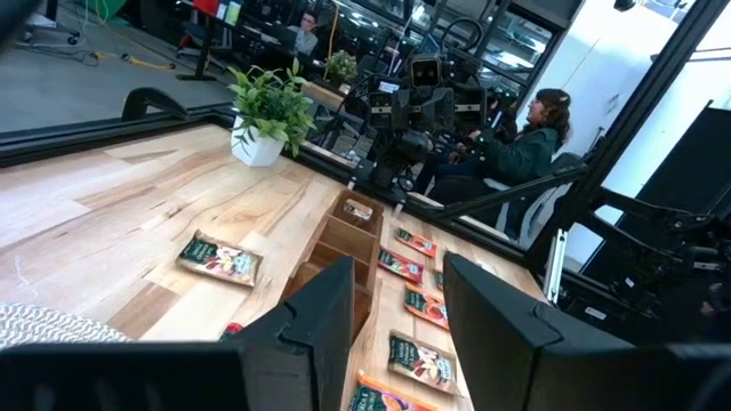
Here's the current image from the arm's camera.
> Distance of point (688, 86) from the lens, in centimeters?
252.5 centimeters.
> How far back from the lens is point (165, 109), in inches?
24.7 inches.
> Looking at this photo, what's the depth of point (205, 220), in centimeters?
43.1 centimeters.
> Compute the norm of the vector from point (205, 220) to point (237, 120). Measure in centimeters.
24.5 centimeters.
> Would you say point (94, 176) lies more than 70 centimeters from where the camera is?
No.
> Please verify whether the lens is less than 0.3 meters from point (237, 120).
No.
